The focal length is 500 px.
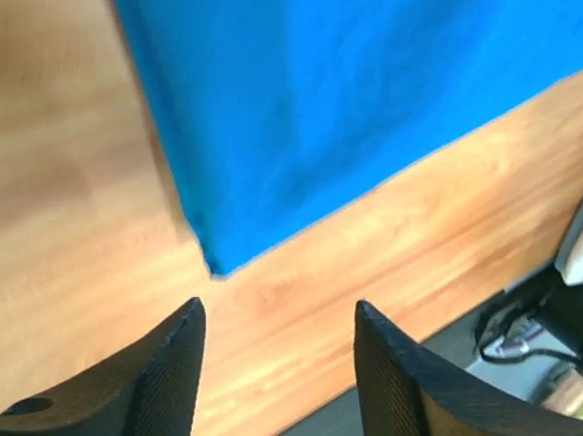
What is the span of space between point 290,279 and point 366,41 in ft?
0.420

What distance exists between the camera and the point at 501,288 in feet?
1.489

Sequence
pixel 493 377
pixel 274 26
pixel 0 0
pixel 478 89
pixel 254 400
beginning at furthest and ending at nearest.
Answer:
pixel 493 377, pixel 254 400, pixel 478 89, pixel 274 26, pixel 0 0

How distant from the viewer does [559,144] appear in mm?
339

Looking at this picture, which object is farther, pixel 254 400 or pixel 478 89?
pixel 254 400

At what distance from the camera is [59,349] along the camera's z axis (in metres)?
0.189

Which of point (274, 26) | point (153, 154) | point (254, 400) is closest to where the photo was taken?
point (274, 26)

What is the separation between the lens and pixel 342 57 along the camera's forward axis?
0.157 metres

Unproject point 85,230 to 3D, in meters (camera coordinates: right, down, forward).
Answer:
(-0.068, 0.004, 0.165)

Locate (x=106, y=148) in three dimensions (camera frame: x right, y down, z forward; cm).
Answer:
(-5.6, -2.1, 15.2)

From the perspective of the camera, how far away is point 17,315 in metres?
0.168

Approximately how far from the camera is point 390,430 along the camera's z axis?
0.310 feet

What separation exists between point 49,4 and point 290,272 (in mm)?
159

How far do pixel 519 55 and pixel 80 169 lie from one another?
16.4 centimetres

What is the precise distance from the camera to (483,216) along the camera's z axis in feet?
1.109

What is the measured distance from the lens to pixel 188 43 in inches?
5.10

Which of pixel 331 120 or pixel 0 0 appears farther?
pixel 331 120

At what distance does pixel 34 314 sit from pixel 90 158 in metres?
0.064

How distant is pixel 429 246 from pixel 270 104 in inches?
7.78

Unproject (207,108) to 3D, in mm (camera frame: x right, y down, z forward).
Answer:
(-23, -30, 142)

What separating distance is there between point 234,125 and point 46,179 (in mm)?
58

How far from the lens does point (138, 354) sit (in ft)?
0.320

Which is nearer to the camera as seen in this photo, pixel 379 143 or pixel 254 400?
pixel 379 143
